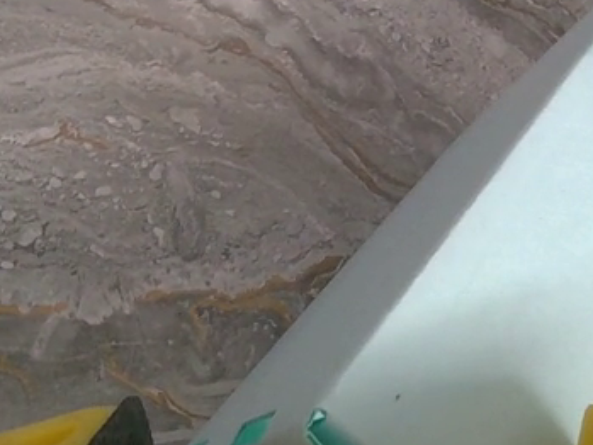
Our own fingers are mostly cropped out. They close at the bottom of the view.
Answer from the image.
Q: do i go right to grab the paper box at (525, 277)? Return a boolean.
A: true
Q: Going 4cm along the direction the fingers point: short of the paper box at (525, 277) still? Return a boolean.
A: false
